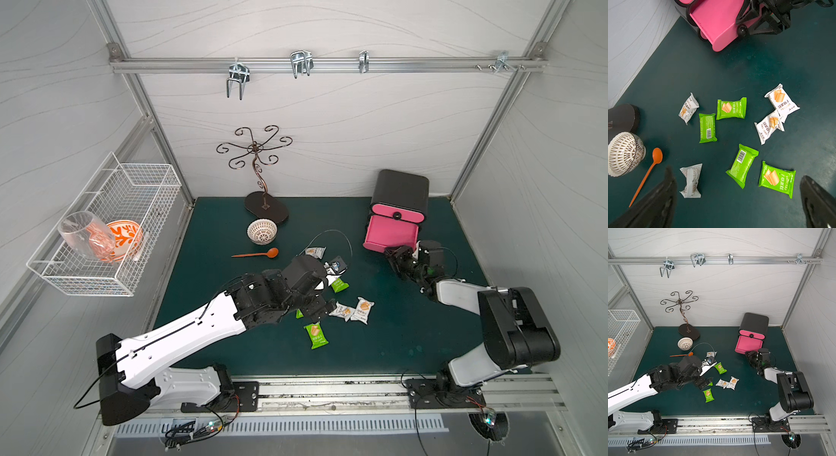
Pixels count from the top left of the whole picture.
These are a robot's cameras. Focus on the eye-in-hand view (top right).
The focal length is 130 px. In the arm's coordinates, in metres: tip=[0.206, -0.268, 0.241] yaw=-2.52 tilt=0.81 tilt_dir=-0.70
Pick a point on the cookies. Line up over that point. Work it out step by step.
Cookies: pixel (731, 108)
Spot straight below the gripper: (762, 162)
Gap right in the picture ≈ -0.074 m
Gap up in the picture ≈ 0.125 m
Picture right, in the arm's axes = (cos(yaw), sin(yaw)) = (cos(-2.52), sin(-2.52)) = (-0.813, -0.582)
Picture up, in the arm's axes = (-sin(yaw), cos(yaw)) = (0.582, -0.813)
Move = gap right · picture right + gap up · picture up = -0.074 · (-0.813, -0.582) + 0.125 · (0.582, -0.813) = (0.133, -0.059) m
Target = tip + move = (0.206, -0.268) + (0.133, -0.059) = (0.339, -0.327) m
Distance to move = √(0.133² + (-0.059)²) = 0.145 m
Lined up already (within 0.02 m)? 0.145 ≥ 0.02, so no
